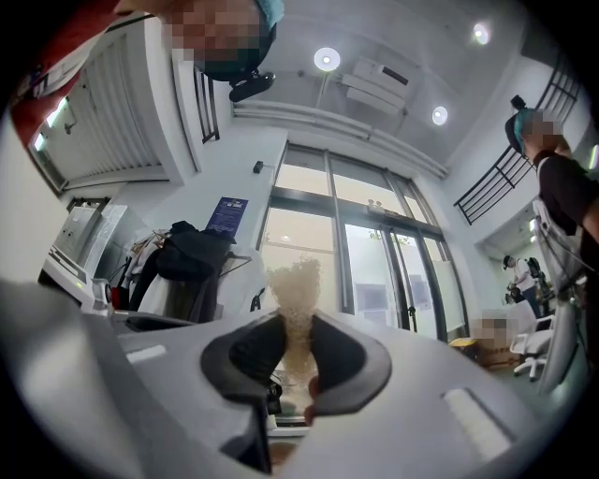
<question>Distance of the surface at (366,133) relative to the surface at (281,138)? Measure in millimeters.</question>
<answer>~1960 millimeters</answer>
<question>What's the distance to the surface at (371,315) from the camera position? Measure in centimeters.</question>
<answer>~132.8 centimeters</answer>
